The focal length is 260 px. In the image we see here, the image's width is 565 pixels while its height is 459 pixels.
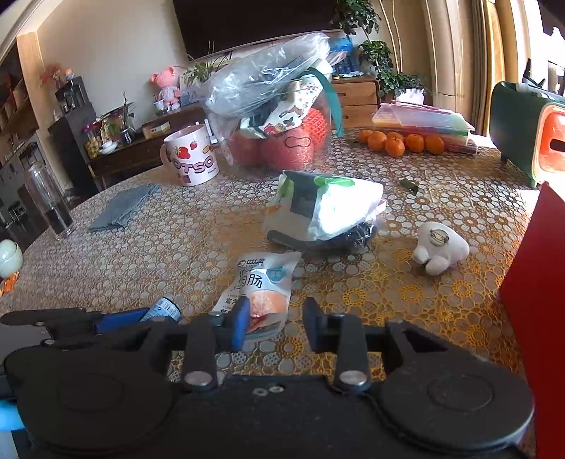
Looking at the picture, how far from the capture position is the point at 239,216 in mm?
333

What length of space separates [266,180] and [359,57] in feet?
5.094

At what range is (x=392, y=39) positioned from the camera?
1.133m

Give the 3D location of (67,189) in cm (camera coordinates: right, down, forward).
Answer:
(-243.9, -59.7, 229.5)

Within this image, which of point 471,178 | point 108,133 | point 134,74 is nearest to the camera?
point 471,178

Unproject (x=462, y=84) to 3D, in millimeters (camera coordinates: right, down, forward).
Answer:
(1062, -897, 1026)

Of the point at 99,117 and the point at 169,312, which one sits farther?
the point at 99,117

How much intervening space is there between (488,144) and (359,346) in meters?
0.557

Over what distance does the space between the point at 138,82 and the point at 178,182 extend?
201.8 centimetres

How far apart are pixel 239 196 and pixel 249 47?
67.56 inches

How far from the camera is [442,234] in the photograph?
0.195m

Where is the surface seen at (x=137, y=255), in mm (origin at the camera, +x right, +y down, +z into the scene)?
(-185, 19, 315)

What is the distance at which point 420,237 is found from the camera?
0.699ft

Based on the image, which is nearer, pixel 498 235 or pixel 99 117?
pixel 498 235

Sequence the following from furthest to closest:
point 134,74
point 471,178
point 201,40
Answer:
point 134,74 → point 201,40 → point 471,178

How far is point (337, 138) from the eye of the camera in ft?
1.600

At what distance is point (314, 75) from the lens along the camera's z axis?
0.958ft

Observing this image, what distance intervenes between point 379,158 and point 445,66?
1.358m

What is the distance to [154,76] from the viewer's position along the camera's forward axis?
1.658 metres

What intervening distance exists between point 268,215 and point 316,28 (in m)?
1.712

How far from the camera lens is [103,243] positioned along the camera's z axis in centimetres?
36.4

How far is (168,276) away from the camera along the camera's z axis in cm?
26.8
